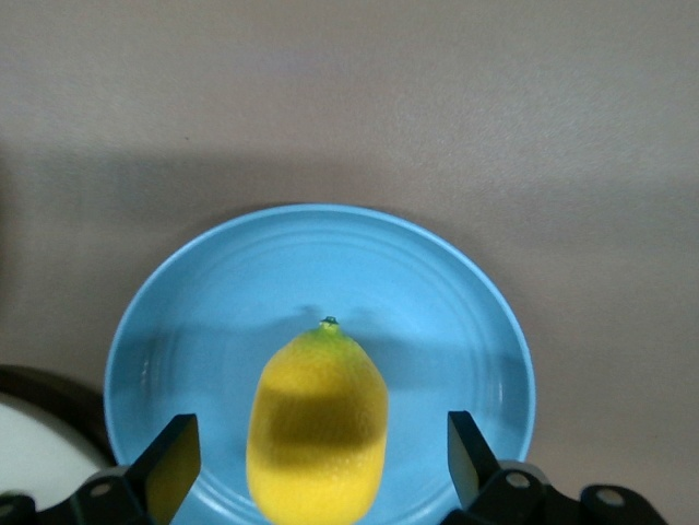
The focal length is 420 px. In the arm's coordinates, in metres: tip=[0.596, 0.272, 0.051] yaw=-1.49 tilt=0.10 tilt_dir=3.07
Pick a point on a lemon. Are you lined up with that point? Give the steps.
Lemon: pixel (319, 421)
Where the gripper would land: (324, 418)
Error right in the picture: about -0.001 m
Error up in the picture: about 0.005 m
Picture right, in the arm's axes = (cos(yaw), sin(yaw)) = (cos(-1.49), sin(-1.49)) = (0.081, -0.997)
Picture up, in the arm's axes = (-sin(yaw), cos(yaw)) = (0.997, 0.081)
Move = error right * picture right + error up * picture up = -0.001 * (0.081, -0.997) + 0.005 * (0.997, 0.081) = (0.005, 0.001) m
Target = tip + move = (0.596, 0.272) + (0.005, 0.001) = (0.601, 0.273) m
Length of the move = sqrt(0.005^2 + 0.001^2) = 0.005 m
Lined up (within 0.02 m)? 0.005 < 0.02, so yes
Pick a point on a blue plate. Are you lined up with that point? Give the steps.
Blue plate: pixel (256, 281)
Where the gripper would land: (324, 418)
Error right in the picture: about -0.031 m
Error up in the picture: about 0.045 m
Picture right, in the arm's axes = (cos(yaw), sin(yaw)) = (cos(-1.49), sin(-1.49)) = (0.081, -0.997)
Picture up, in the arm's axes = (-sin(yaw), cos(yaw)) = (0.997, 0.081)
Move = error right * picture right + error up * picture up = -0.031 * (0.081, -0.997) + 0.045 * (0.997, 0.081) = (0.042, 0.035) m
Target = tip + move = (0.596, 0.272) + (0.042, 0.035) = (0.638, 0.307) m
Length of the move = sqrt(0.042^2 + 0.035^2) = 0.055 m
Lined up (within 0.02 m)? 0.055 >= 0.02, so no
